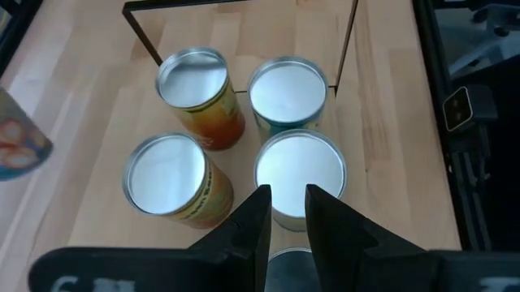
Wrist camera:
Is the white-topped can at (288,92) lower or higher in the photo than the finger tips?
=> In the photo, the white-topped can at (288,92) appears higher than the finger tips.
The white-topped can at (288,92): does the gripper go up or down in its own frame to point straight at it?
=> The gripper should go up.
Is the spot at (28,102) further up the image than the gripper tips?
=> Yes.
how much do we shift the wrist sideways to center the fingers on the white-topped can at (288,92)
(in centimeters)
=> 1.1cm right or so.
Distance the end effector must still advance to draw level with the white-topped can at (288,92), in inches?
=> Around 5.1in forward.
